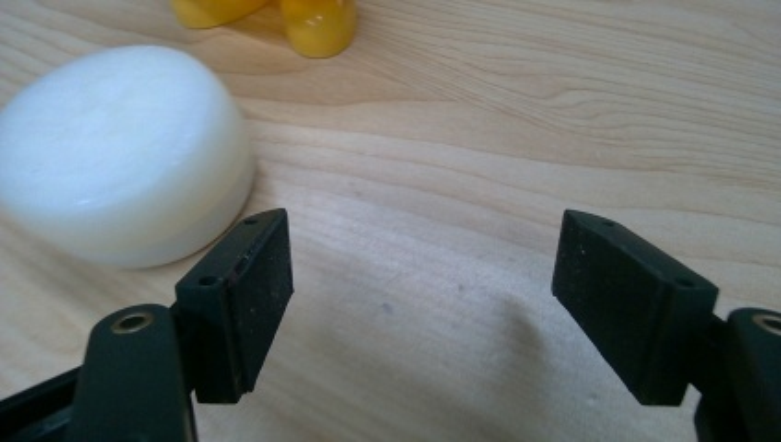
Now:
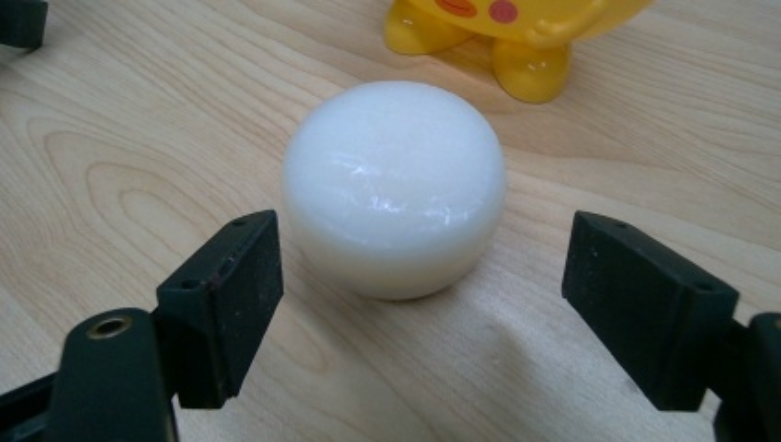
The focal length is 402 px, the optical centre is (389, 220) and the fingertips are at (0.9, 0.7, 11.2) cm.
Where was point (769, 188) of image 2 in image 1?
[534, 105]
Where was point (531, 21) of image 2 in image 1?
out of view
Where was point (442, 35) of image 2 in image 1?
[232, 5]
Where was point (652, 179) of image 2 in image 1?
[429, 113]
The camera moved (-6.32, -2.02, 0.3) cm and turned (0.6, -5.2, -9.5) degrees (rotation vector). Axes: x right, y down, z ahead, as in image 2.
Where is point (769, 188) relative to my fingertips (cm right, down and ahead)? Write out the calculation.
Match in image 1: (534, 105)
Lens distortion: small
With the camera's turn undone = (534, 105) rotated by (-0.6, 5.2, 9.5) degrees = (594, 135)
Disparity in x = 594 - 769 = -175 px
Pixels from centre = 594 - 389 = 205 px
Depth = (focal length * move right - pixels from centre * move ahead) / disparity = (402 * (-6.32) - 205 * 0.3) / (-175) = (-2540.64 - 61.5) / (-175) = -2602.14 / (-175) = 14.9 cm
Right of the camera = (x - centre x) * depth / focal length = (769 - 389) * 14.9 / 402 = 14.1 cm
Down from the camera = (y - centre y) * depth / focal length = (188 - 220) * 14.9 / 402 = -1.2 cm
Offset = (right, down, depth) - fingertips = (14.1, -1.2, 14.9) - (0.9, 0.7, 11.2) = (13.2, -1.9, 3.7) cm
Would the fingertips close on that exact spot? no
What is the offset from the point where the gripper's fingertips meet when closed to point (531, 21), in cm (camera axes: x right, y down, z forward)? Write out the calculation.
Match in image 1: out of view, so can't triangulate
Depth by eye: about 14.0 cm
Right of the camera = (x - centre x) * depth / focal length = (531 - 389) * 14.0 / 402 = 4.9 cm
Down from the camera = (y - centre y) * depth / focal length = (21 - 220) * 14.0 / 402 = -6.9 cm
Offset = (right, down, depth) - fingertips = (4.9, -6.9, 14.0) - (0.9, 0.7, 11.2) = (4.0, -7.6, 2.8) cm
Would the fingertips close on that exact spot? no
